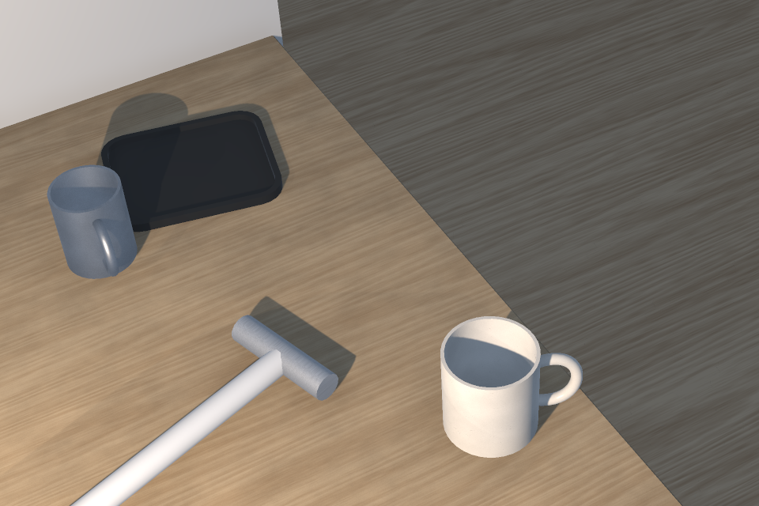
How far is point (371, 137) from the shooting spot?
277.9 centimetres

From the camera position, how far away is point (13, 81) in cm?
147.0

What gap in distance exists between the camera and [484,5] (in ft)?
10.21

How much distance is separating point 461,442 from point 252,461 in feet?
0.58

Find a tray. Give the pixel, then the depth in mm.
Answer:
[194, 169], 1421 mm

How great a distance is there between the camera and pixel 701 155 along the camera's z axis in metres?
2.68

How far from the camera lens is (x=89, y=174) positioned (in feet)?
4.29

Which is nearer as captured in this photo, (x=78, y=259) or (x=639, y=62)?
(x=78, y=259)

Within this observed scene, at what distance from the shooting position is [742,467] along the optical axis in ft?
6.97

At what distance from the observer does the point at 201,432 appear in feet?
3.75

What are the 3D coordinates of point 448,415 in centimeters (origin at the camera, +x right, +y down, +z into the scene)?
(5.8, 13.5, 112.4)

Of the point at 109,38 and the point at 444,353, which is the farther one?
the point at 109,38

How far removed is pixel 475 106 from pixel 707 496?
3.472 ft

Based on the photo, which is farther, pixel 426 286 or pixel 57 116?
pixel 57 116

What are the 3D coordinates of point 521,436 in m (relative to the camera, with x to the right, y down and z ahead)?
(0.118, 0.153, 1.121)

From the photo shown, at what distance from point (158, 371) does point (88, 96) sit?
437mm

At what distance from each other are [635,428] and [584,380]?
0.13 m

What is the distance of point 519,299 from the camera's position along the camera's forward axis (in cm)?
241.9
